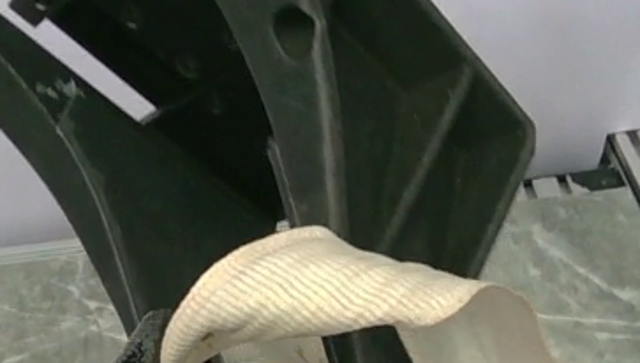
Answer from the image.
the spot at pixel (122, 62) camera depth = 7 inches
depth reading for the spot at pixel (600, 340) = 23 inches
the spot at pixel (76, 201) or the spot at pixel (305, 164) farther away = The spot at pixel (76, 201)
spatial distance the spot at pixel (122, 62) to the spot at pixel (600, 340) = 19 inches
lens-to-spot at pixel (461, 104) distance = 6 inches
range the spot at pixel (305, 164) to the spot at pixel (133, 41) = 3 inches
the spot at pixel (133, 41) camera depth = 7 inches
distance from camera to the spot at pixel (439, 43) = 6 inches
